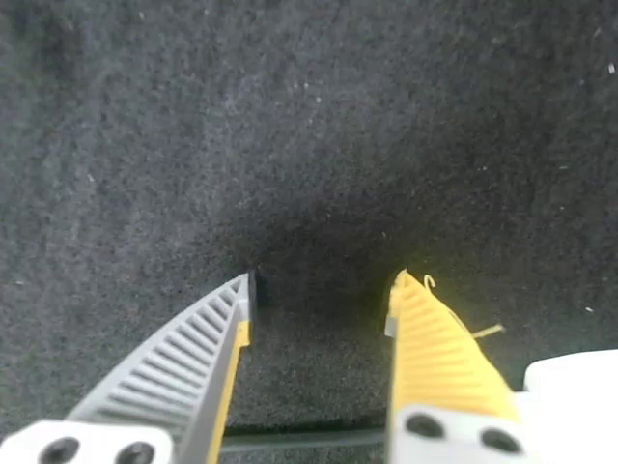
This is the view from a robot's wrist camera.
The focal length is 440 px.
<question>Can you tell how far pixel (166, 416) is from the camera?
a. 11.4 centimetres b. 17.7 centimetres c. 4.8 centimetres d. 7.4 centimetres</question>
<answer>d.</answer>
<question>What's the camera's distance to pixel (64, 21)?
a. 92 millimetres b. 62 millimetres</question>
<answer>a.</answer>
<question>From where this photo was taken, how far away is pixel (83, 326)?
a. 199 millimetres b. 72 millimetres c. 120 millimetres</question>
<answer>c.</answer>
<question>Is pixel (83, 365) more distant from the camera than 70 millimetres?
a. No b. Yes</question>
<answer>b.</answer>
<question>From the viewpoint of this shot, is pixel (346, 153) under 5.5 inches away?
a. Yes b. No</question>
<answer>a.</answer>
